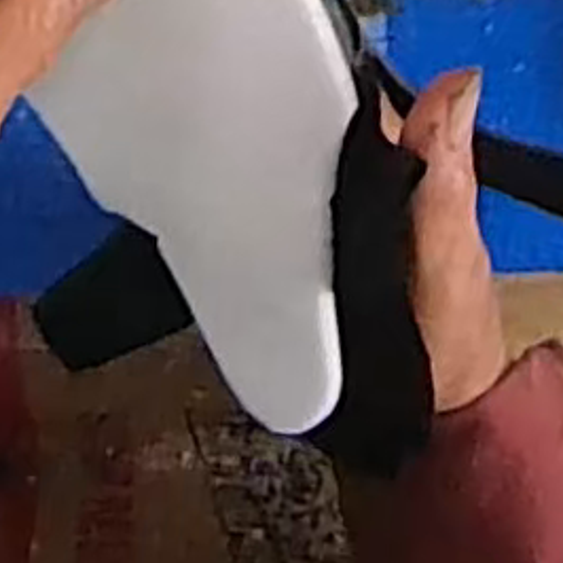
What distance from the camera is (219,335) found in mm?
376

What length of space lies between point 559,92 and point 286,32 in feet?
0.739

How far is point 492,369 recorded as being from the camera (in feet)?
1.275

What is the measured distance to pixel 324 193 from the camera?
341mm

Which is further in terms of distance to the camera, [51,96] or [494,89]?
[494,89]

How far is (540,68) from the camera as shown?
1.721 ft

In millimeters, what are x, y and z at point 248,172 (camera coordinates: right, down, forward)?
(-9, -29, 349)

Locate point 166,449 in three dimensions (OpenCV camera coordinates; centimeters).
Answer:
(-5.3, 7.7, 60.2)

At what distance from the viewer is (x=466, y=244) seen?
356 millimetres

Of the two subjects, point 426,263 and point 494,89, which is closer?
point 426,263

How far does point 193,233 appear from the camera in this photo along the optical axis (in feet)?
1.211

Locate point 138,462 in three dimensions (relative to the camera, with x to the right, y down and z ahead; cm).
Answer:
(-6.6, 8.3, 59.9)

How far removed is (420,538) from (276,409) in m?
0.078

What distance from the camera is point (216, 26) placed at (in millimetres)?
335

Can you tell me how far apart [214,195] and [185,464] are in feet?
0.879

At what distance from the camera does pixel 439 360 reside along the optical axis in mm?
367

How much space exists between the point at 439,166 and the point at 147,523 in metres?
0.285

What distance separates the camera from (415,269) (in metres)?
0.352

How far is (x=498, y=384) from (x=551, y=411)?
0.97 inches

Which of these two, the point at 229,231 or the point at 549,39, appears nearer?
the point at 229,231

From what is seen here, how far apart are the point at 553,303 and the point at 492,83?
0.093 metres
